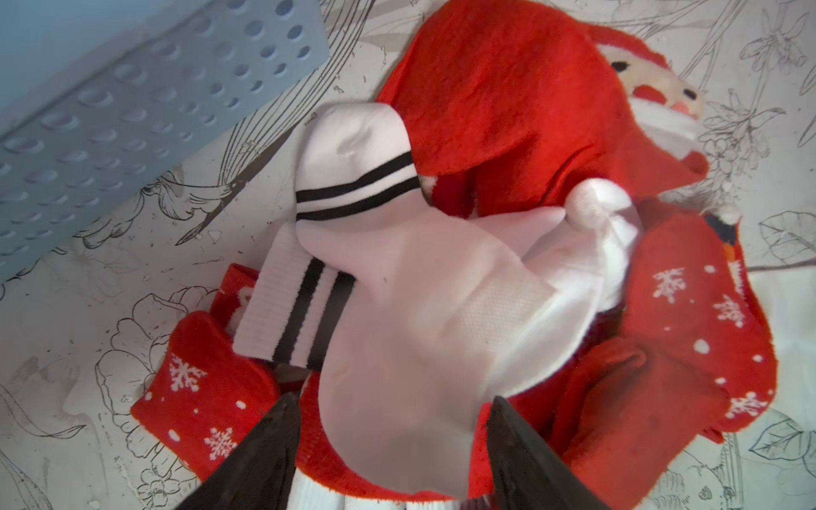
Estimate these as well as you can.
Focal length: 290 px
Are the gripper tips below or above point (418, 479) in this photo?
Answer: Above
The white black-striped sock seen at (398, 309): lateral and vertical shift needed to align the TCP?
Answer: Right 0cm, up 3cm
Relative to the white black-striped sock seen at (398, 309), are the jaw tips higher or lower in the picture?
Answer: Lower
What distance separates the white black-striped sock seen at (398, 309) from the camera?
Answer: 10cm
